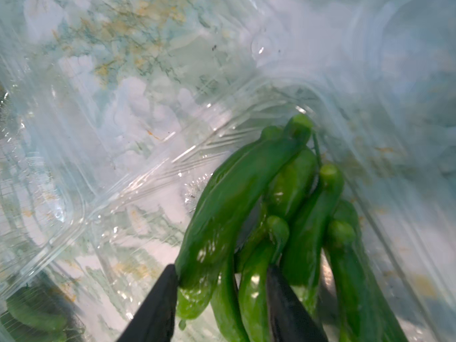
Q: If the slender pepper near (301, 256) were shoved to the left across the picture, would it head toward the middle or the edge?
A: The middle
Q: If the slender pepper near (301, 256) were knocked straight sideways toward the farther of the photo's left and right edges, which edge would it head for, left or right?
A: Left
